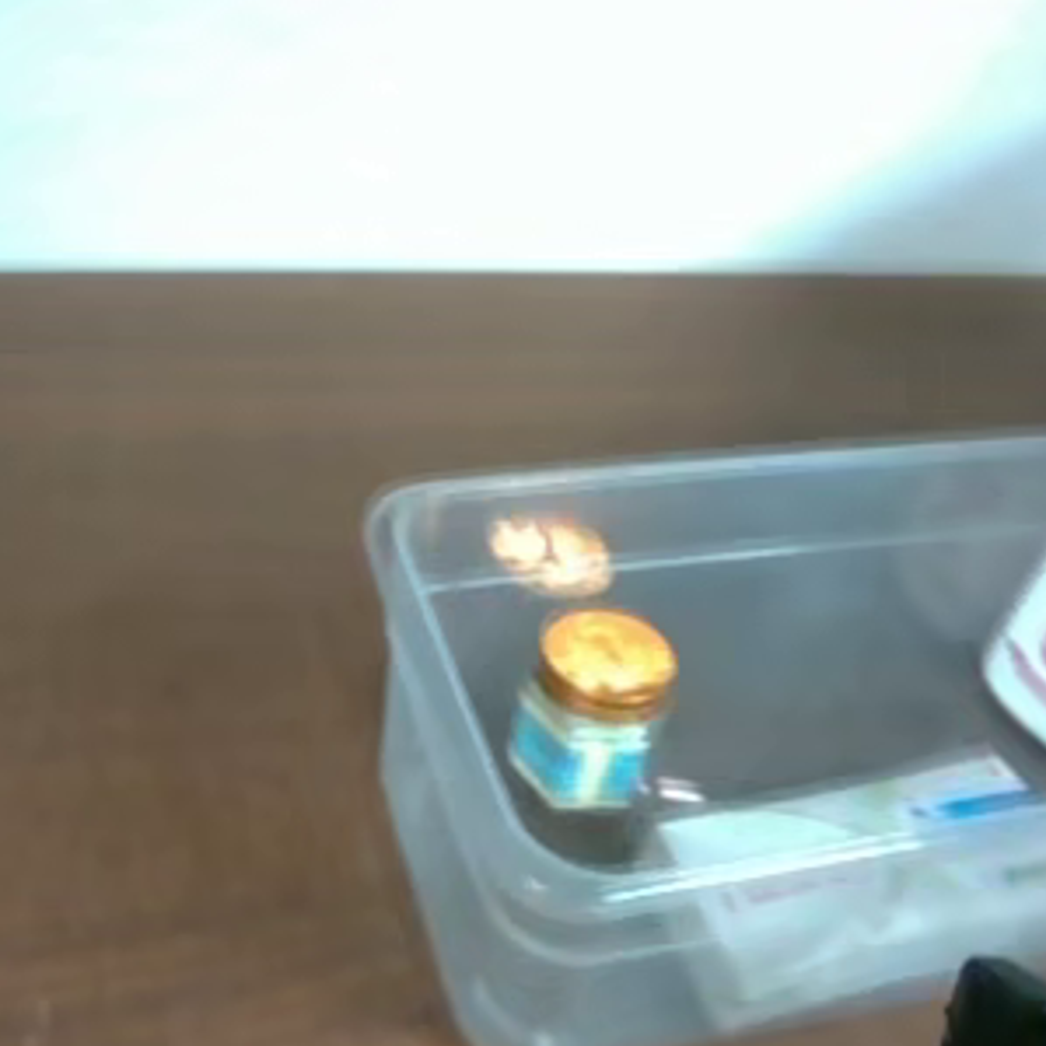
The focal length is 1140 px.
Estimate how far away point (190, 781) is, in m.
0.345
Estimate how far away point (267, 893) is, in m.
0.319
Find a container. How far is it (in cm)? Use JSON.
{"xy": [823, 564], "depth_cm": 36.8}
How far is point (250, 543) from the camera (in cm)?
42.7
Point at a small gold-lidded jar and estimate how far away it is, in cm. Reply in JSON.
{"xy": [596, 690], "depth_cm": 32.0}
